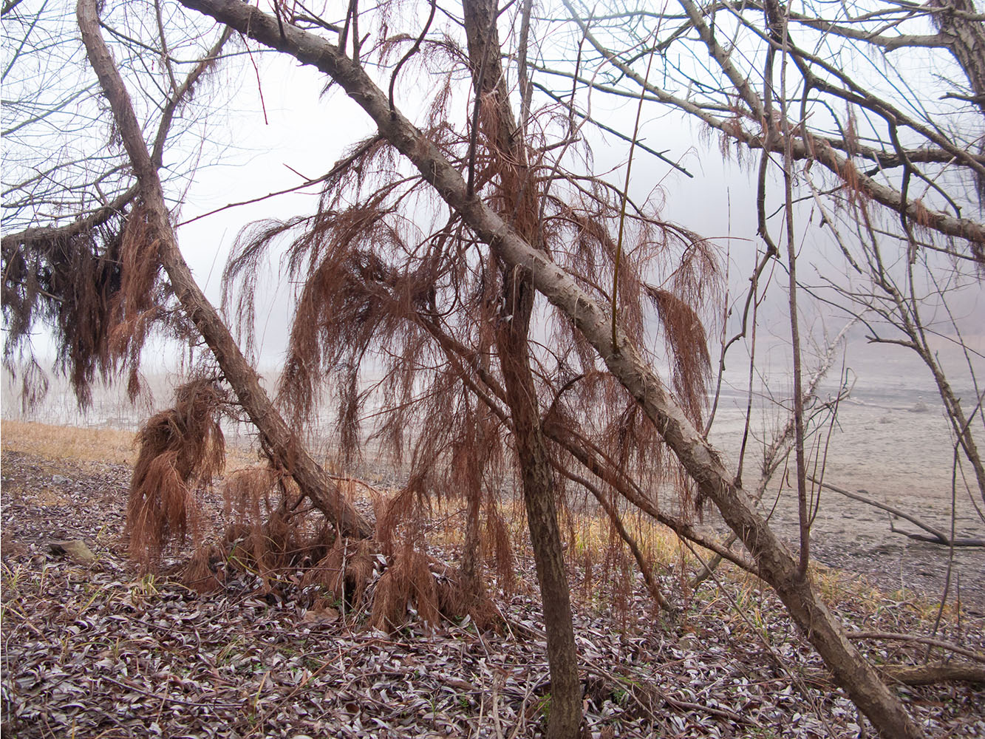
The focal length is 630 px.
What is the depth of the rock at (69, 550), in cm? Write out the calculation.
Edge pixels: (49, 542), (94, 559)
Real span ≈ 22.9 cm
Span in the image = √((94 − 49)² + (559 − 542)²) = 48 px
Distance = focal length × real span ÷ span in the image = 630 × 22.9 ÷ 48 = 300.6 cm
